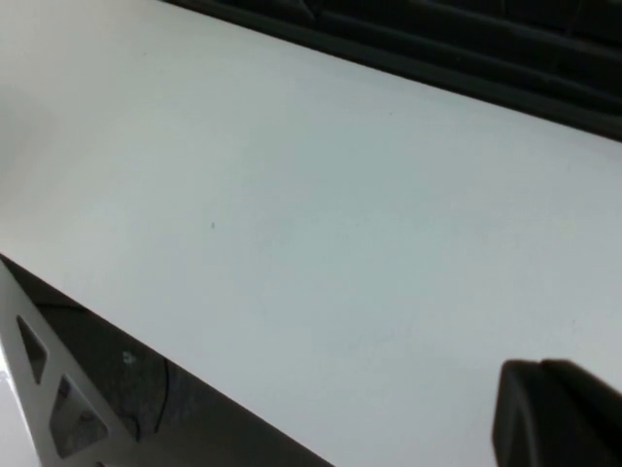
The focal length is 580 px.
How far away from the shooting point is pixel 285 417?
1.149 feet

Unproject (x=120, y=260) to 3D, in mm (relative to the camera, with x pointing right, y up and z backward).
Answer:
(-126, -14, -406)

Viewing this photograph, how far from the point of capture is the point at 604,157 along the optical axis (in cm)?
31.1

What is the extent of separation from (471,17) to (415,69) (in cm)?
5.9

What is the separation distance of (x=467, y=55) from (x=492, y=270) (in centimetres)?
11.7

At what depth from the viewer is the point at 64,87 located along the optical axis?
0.45 m

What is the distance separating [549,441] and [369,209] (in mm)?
273

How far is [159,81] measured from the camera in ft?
1.36

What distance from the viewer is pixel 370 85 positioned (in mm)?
363

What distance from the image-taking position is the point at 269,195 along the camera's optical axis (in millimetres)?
375

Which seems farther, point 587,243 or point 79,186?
point 79,186

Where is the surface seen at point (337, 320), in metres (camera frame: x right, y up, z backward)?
(0.021, -0.048, -0.348)

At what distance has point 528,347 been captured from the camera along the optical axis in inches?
12.24

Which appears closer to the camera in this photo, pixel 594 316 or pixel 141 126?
pixel 594 316

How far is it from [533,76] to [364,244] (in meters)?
0.13

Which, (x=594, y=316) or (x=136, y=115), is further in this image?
(x=136, y=115)

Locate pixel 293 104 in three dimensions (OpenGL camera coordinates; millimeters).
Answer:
(-6, 88, -379)

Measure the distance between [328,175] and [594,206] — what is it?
0.15 m

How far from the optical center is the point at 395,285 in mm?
340

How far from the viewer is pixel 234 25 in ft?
1.32

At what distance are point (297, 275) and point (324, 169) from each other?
6.8cm
